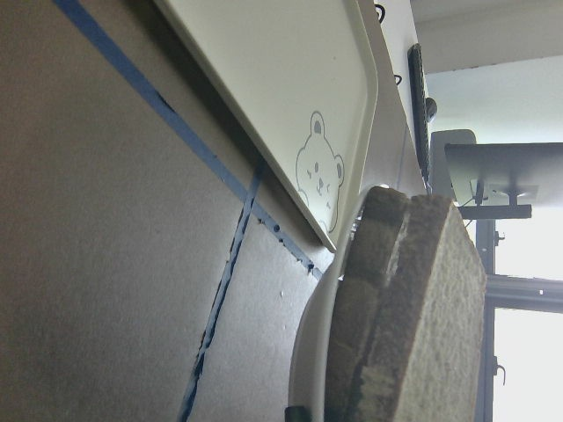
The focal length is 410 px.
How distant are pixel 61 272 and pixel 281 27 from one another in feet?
0.837

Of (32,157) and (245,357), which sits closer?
(32,157)

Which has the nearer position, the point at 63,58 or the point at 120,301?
the point at 63,58

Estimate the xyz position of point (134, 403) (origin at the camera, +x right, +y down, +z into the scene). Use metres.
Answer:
(-0.073, 0.094, 0.201)

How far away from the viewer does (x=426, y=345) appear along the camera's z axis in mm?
168

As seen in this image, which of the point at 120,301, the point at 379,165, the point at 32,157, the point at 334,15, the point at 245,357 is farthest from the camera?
the point at 379,165

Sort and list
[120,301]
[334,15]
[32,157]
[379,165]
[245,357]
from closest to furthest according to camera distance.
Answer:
[32,157]
[120,301]
[245,357]
[334,15]
[379,165]

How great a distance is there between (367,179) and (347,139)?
0.299 feet

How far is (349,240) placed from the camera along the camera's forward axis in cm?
19.4

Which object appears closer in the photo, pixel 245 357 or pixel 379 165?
pixel 245 357

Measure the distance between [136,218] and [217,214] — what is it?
6.6 cm

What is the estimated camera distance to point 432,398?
172mm

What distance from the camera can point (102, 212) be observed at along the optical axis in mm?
185

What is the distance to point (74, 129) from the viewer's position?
17.2 centimetres

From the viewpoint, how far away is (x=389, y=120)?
0.654 meters

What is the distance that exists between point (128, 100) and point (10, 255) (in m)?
0.088

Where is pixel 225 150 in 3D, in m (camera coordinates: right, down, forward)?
(-0.037, -0.041, 0.267)

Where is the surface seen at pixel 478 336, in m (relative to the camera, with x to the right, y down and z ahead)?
(0.107, 0.067, 0.223)

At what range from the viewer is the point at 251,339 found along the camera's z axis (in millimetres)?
296

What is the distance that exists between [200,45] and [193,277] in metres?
0.130

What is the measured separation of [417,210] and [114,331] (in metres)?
0.153

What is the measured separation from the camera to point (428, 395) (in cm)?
16.9

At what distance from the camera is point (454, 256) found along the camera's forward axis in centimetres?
19.5
